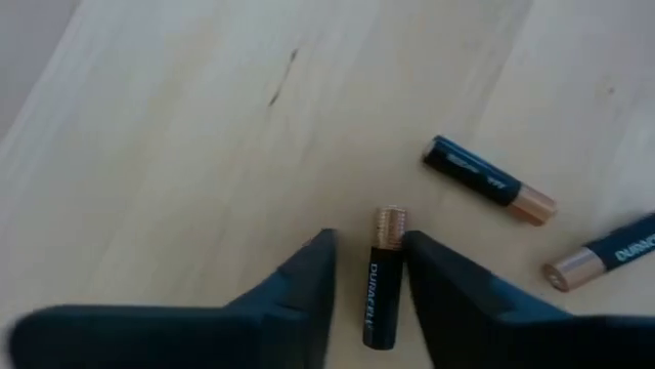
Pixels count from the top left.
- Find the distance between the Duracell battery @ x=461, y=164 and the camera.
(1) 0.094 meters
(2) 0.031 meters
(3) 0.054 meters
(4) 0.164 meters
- 1
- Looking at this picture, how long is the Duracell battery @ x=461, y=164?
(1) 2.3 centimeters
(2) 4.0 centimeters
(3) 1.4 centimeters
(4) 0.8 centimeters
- 2
